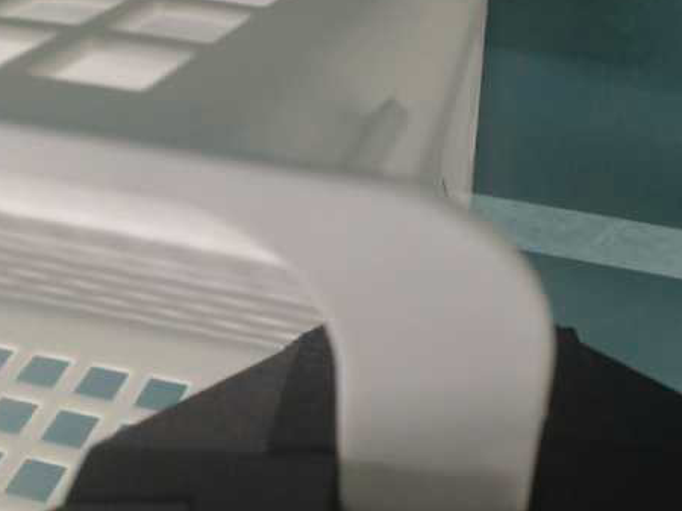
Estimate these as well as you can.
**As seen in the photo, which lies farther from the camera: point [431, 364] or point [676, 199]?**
Point [676, 199]

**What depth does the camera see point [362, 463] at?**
92 millimetres

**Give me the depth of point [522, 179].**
194 millimetres

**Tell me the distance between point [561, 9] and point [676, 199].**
43 millimetres

